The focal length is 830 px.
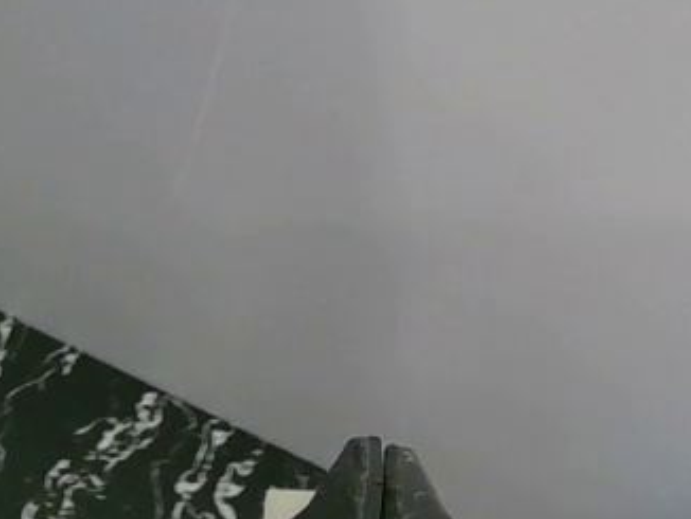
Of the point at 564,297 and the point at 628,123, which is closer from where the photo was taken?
the point at 628,123

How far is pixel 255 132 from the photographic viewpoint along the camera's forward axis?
66.5cm

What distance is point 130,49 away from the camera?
0.642 metres

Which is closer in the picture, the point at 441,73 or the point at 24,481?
the point at 441,73

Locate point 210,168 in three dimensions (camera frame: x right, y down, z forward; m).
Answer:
(-0.109, -0.072, 0.693)

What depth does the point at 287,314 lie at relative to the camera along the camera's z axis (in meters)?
0.775

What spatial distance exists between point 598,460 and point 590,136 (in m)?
0.376

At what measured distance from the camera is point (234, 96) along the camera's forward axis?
25.57 inches

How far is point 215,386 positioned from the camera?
851mm

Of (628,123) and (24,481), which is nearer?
(628,123)

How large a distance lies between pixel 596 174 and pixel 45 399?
537 millimetres

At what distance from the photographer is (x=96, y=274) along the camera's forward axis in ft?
2.570

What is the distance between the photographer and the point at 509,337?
0.750 meters

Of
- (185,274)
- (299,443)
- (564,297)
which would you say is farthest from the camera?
(299,443)

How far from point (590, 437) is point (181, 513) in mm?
411

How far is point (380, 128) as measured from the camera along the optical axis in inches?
25.38

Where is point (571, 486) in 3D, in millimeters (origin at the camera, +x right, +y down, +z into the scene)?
(244, 245, 862)

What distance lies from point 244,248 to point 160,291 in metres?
0.105

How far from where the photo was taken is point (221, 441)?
0.856m

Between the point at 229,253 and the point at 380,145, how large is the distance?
0.580 ft

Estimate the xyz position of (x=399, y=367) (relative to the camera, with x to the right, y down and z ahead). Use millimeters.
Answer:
(52, 105, 795)

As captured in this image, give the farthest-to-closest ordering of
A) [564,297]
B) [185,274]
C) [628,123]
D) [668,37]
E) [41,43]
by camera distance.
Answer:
[185,274]
[564,297]
[41,43]
[628,123]
[668,37]

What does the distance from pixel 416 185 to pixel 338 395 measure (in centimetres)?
26.2
